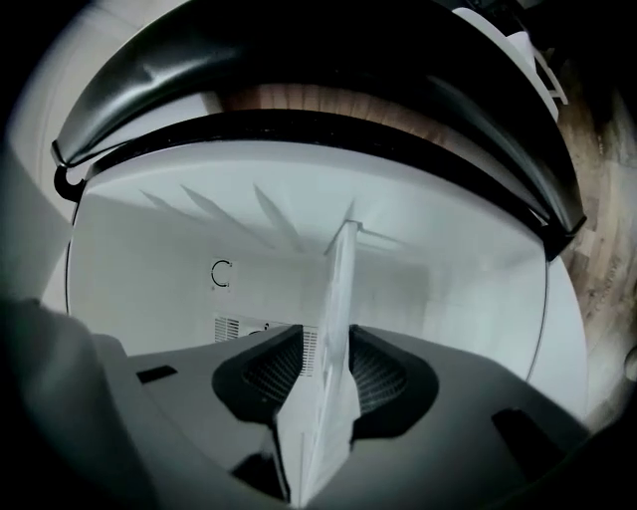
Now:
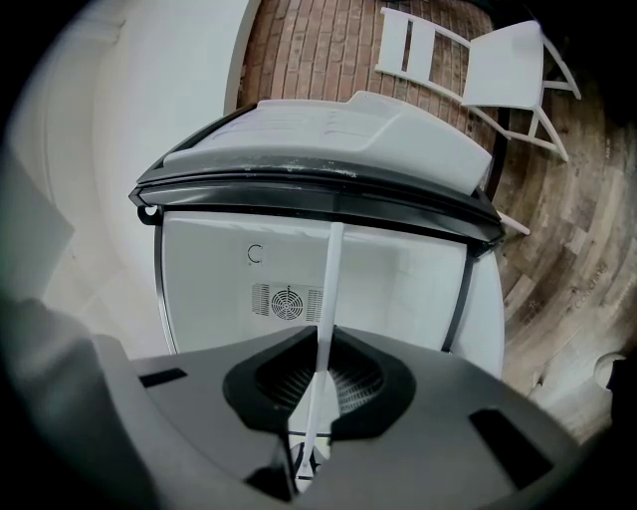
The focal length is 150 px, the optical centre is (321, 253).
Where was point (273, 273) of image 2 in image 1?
[245, 304]
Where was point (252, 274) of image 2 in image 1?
[215, 303]
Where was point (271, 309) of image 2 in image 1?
hidden
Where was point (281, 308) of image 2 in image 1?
hidden
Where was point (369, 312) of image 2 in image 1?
hidden
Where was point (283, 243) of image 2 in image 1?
[261, 260]
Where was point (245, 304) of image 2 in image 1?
[206, 344]
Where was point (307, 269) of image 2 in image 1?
[295, 299]
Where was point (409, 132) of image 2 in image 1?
out of view
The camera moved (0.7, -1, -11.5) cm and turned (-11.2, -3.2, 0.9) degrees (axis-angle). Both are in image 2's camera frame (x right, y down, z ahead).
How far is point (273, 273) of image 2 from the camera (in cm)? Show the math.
Match in image 1: (245, 304)
Lens distortion: too large to triangulate
Estimated depth ≈ 36.4 cm
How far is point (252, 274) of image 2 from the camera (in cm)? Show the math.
Match in image 1: (215, 303)
Lens distortion: too large to triangulate
Estimated depth ≈ 36.4 cm
